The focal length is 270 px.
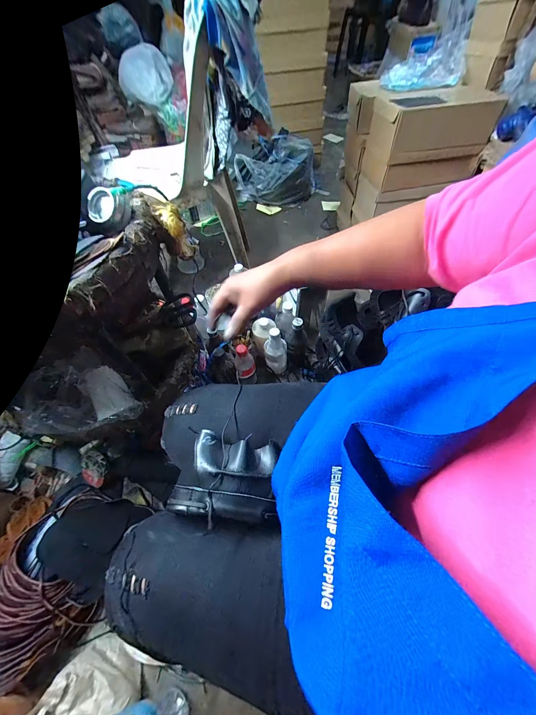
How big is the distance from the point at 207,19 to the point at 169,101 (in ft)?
3.24

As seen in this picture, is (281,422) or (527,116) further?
(527,116)

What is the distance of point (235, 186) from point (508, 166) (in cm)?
140.5

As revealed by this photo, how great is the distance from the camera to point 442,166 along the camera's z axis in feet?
2.79

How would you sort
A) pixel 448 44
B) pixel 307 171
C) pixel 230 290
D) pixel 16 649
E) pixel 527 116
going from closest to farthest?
pixel 230 290
pixel 16 649
pixel 527 116
pixel 448 44
pixel 307 171

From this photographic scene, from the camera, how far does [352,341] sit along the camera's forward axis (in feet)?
2.11

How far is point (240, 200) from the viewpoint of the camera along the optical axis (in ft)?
4.64

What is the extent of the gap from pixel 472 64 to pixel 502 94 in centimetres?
17.6

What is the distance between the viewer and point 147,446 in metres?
0.72

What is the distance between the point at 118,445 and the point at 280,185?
1.33 meters

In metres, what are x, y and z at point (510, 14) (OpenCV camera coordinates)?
(0.670, -0.944, 0.734)

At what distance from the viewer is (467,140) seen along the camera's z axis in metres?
0.80

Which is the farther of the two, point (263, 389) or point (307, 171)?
point (307, 171)

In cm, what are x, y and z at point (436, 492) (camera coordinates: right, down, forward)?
(9.5, 7.6, 15.2)

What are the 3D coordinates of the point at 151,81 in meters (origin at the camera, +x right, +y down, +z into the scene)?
(-0.528, -1.249, 1.208)

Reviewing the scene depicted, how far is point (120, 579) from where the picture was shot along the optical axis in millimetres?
266

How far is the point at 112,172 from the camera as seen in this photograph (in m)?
0.89

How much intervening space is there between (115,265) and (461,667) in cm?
43.0

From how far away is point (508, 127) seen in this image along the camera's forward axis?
76.0 centimetres

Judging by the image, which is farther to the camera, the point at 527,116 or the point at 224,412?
the point at 527,116

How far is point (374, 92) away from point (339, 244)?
97.5 centimetres

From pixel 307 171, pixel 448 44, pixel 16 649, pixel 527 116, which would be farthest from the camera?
pixel 307 171

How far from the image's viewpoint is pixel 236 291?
0.37 meters
